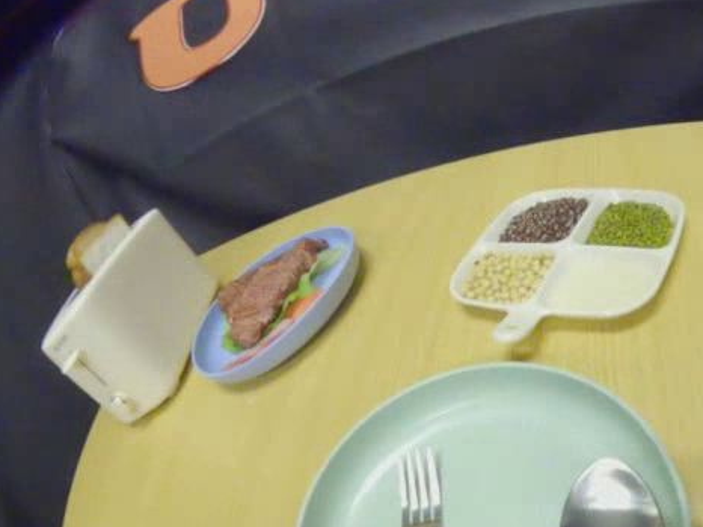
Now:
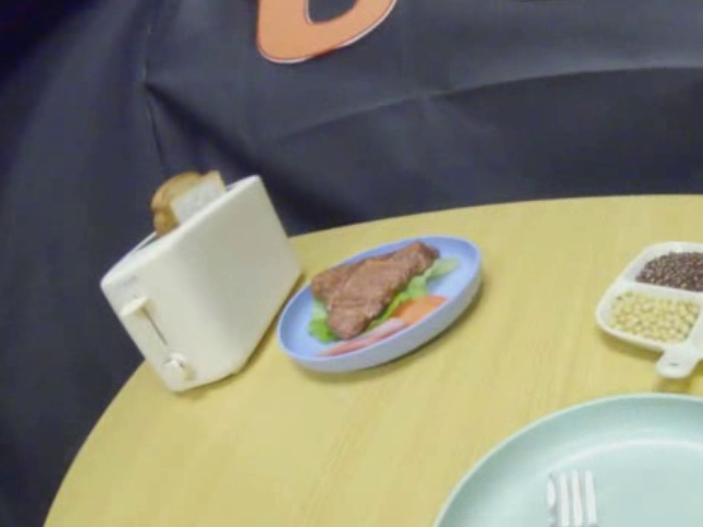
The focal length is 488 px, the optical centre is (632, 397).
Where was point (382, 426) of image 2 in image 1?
[280, 425]
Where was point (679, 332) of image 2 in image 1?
[528, 290]
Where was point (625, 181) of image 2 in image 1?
[517, 132]
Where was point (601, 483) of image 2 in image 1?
[443, 461]
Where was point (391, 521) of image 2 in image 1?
[289, 513]
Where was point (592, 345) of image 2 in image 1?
[453, 314]
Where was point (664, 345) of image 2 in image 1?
[510, 306]
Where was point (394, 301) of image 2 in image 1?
[285, 302]
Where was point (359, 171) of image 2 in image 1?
[263, 172]
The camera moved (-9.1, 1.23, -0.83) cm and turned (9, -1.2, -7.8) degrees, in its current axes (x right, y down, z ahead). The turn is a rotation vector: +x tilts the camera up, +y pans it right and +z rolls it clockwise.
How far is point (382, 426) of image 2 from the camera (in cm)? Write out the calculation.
Same point in image 1: (280, 425)
Lens distortion: too large to triangulate
Depth by eye ~ 30.7 cm
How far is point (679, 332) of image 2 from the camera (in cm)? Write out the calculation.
Same point in image 1: (528, 290)
Lens distortion: too large to triangulate
Depth by eye ~ 35.2 cm
